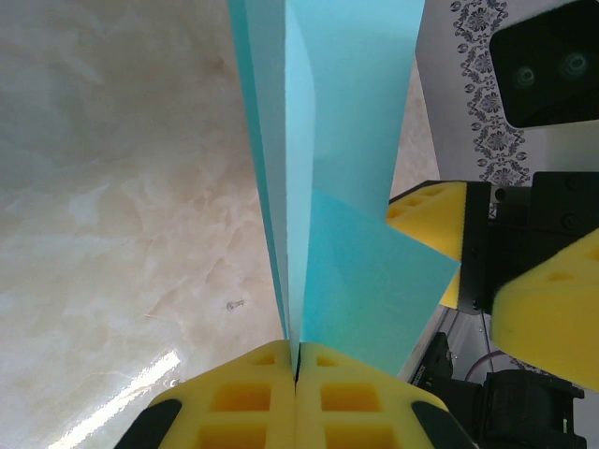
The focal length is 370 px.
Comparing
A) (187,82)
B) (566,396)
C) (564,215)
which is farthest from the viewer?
(566,396)

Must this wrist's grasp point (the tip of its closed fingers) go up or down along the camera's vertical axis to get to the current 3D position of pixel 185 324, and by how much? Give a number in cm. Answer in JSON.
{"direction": "down", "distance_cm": 2.0}

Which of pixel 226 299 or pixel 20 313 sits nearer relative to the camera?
pixel 20 313

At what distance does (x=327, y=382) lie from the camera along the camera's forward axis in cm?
7.1

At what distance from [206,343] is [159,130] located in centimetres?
12.4

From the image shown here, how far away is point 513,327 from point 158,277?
0.165 m

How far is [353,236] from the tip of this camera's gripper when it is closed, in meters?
0.036

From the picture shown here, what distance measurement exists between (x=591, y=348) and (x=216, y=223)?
188 millimetres

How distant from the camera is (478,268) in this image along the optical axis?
0.559 ft

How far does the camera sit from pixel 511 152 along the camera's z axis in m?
0.562

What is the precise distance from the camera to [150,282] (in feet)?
0.625

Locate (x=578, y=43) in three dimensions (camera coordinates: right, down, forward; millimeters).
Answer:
(100, -64, 128)

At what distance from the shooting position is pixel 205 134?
0.225 meters

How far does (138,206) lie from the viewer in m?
0.188

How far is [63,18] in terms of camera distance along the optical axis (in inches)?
6.54

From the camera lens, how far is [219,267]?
22.6 cm

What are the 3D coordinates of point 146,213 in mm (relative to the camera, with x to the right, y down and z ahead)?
(-77, -7, 192)

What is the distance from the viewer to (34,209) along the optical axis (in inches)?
6.02

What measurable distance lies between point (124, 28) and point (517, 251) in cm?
22.0

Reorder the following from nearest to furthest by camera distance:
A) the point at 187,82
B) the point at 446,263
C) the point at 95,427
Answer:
the point at 446,263, the point at 95,427, the point at 187,82

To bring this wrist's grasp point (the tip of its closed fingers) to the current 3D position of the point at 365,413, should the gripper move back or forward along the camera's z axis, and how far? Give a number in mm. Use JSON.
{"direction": "back", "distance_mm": 34}

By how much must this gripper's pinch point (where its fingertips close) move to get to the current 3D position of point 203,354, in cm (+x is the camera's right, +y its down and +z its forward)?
(-5.3, 3.9, 11.9)

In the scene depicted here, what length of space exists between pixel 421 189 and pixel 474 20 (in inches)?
19.32

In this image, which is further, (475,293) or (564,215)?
(475,293)

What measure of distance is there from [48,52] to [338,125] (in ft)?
0.465

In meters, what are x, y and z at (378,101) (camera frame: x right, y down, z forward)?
(0.026, -0.038, 0.111)
